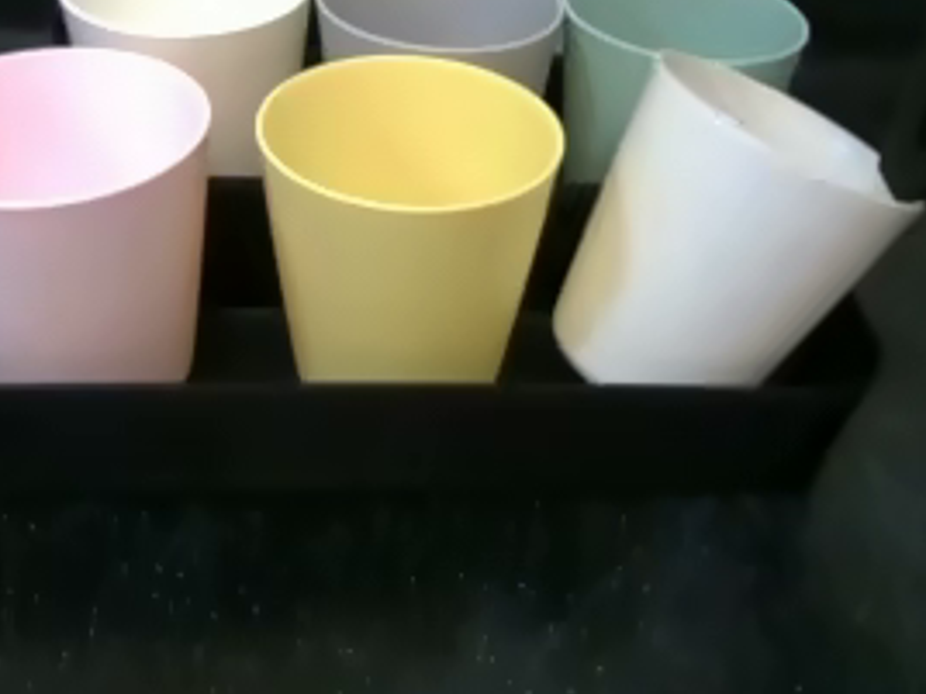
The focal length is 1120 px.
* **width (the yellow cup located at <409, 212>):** 6.3 cm.
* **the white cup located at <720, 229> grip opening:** 6.3 cm.
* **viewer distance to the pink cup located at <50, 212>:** 23.5 cm.
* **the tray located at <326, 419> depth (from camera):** 26.6 cm.
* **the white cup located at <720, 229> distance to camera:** 25.7 cm.
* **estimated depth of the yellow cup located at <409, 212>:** 24.0 cm.
